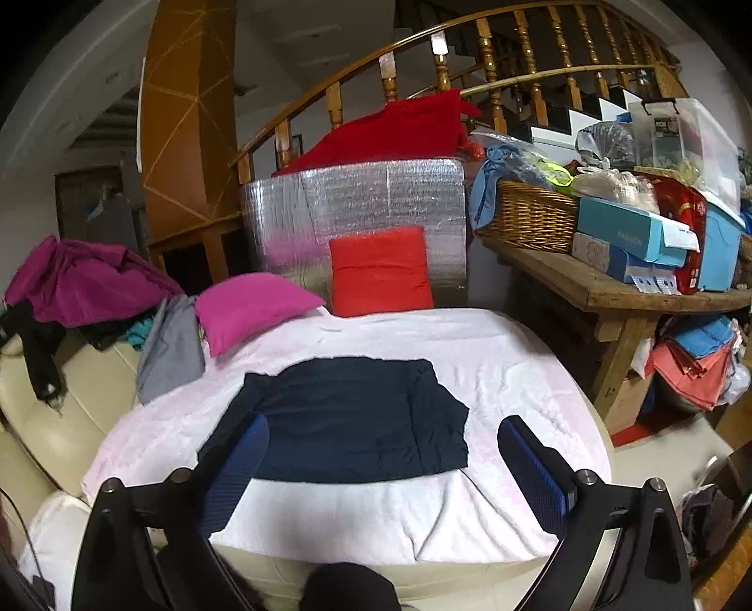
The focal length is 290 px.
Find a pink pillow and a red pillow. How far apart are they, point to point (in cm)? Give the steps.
Pink pillow: at (249, 304), depth ≈ 82.3 cm
Red pillow: at (379, 272), depth ≈ 113.6 cm
Difference across the image ≈ 42.9 cm
Depth difference = 113.6 - 82.3 = 31.3 cm
Total distance = sqrt(difference across the image^2 + depth difference^2) = sqrt(42.9^2 + 31.3^2) = 53.1 cm
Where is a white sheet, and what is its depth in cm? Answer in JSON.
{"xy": [471, 514], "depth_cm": 36.9}
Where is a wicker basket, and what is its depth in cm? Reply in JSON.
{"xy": [534, 217], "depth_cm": 73.9}
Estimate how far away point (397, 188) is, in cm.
110.6
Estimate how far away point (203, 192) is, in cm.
91.0
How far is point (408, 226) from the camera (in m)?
1.18
